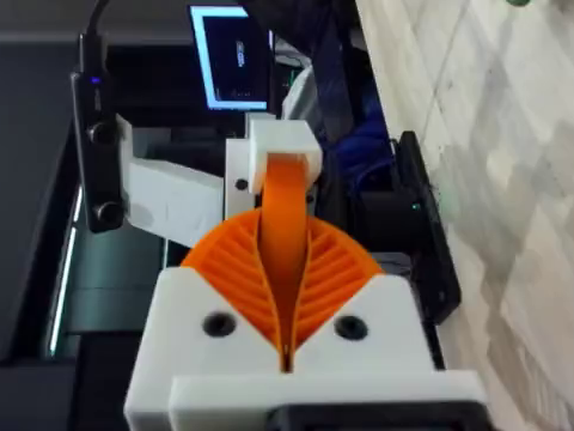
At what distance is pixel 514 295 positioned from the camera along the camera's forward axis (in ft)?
0.979

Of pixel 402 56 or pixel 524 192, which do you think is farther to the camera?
pixel 402 56

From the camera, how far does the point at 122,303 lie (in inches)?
129.23

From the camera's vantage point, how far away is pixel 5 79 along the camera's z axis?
290.7 cm

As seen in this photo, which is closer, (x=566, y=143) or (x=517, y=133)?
(x=566, y=143)

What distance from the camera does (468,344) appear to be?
0.364 m

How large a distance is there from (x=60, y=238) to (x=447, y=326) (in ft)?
8.974

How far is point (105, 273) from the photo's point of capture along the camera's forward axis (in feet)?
10.833

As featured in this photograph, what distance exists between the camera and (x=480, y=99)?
1.111ft

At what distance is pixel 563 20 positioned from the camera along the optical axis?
0.809 ft

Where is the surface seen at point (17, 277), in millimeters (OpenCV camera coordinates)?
(-1443, 330, 2292)

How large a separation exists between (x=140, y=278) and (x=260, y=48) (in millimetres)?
2151

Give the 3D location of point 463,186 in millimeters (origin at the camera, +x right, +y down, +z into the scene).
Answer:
(146, -24, 367)

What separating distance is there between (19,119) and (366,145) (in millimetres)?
2486

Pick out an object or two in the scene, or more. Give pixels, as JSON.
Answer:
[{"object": "orange blade", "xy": [282, 205]}]

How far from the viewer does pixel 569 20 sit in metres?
0.243

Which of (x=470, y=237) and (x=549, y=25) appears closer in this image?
(x=549, y=25)

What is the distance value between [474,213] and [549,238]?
88mm
